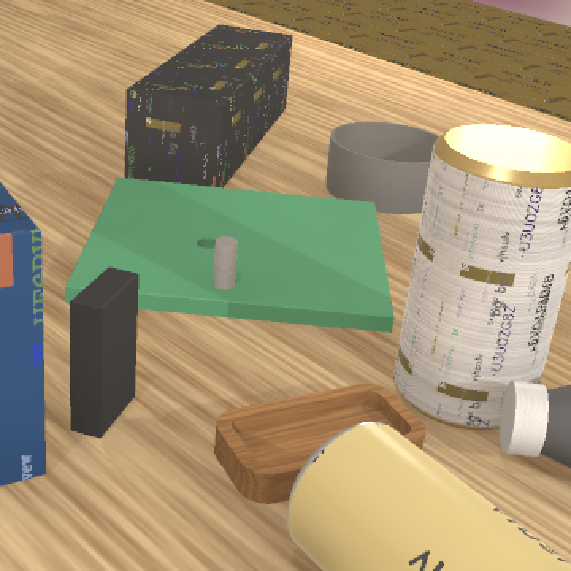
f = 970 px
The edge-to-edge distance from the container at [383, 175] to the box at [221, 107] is 6.2 cm.
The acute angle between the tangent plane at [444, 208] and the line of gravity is 0°.
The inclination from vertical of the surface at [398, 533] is 47°.
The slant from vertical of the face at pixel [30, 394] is 0°.
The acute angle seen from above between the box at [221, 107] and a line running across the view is 78°.
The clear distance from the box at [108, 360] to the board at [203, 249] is 7.6 cm.
